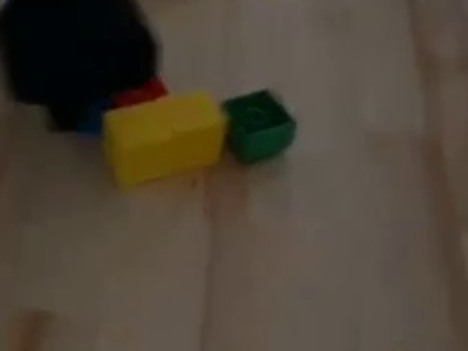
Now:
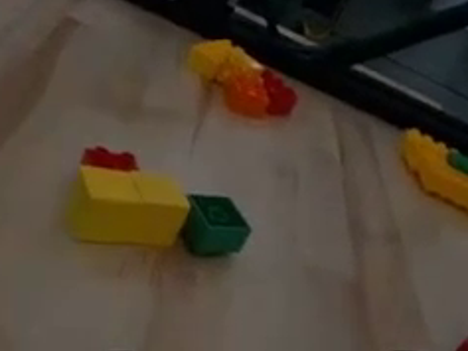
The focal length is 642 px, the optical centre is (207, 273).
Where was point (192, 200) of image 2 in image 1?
[227, 109]
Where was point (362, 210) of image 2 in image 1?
[432, 35]
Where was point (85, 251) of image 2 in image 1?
[134, 197]
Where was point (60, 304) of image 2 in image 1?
[119, 266]
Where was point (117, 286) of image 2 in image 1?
[171, 228]
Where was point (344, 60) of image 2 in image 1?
out of view
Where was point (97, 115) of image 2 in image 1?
hidden
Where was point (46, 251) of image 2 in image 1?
[96, 211]
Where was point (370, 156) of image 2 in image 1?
out of view
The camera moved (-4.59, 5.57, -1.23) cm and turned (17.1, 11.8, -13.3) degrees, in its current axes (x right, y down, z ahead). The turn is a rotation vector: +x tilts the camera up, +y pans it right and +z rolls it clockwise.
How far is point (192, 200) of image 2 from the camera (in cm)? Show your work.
Match in image 1: (227, 109)
Lens distortion: small
With the camera's turn undone = (227, 109) rotated by (-17.1, -11.8, 13.3) degrees = (110, 296)
Parallax in y = 296 - 200 = 96 px
Pixels from centre = 296 - 273 = 23 px
Depth = (focal length × move down - pixels from centre × move ahead) / parallax = (642 × 5.57 - 23 × (-1.23)) / 96 = (3575.94 - (-28.29)) / 96 = 3604.23 / 96 = 37.5 cm
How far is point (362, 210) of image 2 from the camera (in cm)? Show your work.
Match in image 1: (432, 35)
Lens distortion: small
With the camera's turn undone = (432, 35) rotated by (-17.1, -11.8, 13.3) degrees = (307, 279)
Parallax in y = 279 - 210 = 69 px
Pixels from centre = 279 - 273 = 6 px
Depth = (focal length × move down - pixels from centre × move ahead) / parallax = (642 × 5.57 - 6 × (-1.23)) / 69 = (3575.94 - (-7.38)) / 69 = 3583.32 / 69 = 51.9 cm
